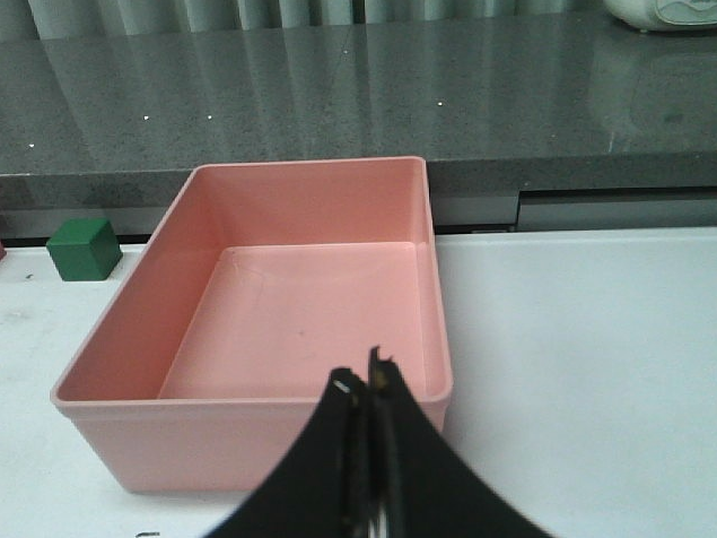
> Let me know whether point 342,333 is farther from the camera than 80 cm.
No
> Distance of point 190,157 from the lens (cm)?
Close to 62 cm.
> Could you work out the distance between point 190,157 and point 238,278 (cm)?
Straight line: 15 cm.
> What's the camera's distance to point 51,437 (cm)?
44 cm from the camera.
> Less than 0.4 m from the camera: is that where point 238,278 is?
No
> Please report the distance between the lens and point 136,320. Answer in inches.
The camera is 17 in from point 136,320.
